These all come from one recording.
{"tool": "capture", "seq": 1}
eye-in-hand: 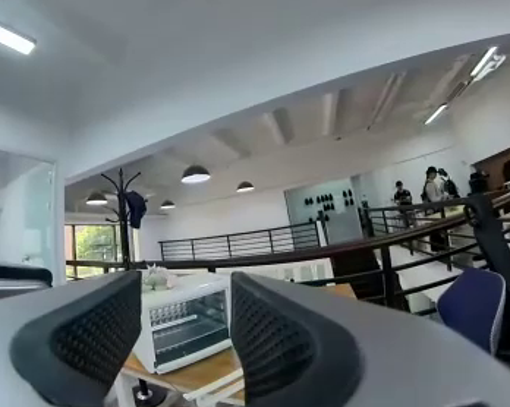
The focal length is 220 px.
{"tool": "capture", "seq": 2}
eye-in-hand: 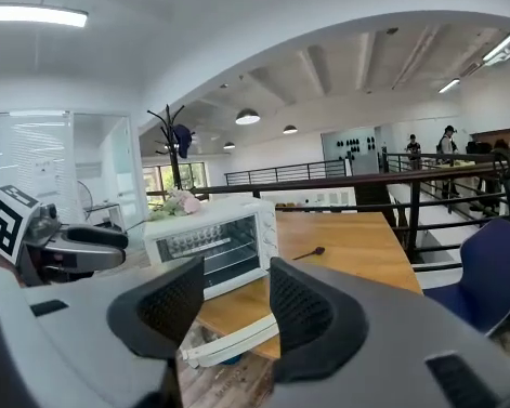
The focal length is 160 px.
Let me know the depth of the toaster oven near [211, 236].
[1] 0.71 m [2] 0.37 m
[1] 0.71 m

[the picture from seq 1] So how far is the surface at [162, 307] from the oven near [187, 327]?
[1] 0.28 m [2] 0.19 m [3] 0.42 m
[1] 0.28 m

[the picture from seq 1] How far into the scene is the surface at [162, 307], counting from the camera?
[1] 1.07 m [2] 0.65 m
[2] 0.65 m

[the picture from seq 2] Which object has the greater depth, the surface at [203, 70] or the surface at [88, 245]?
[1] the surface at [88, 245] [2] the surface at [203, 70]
[2] the surface at [203, 70]

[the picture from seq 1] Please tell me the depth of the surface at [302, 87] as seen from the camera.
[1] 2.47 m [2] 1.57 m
[2] 1.57 m

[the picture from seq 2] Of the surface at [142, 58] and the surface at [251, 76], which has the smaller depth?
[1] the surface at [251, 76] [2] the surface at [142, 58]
[2] the surface at [142, 58]

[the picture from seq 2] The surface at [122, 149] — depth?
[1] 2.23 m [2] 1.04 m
[1] 2.23 m

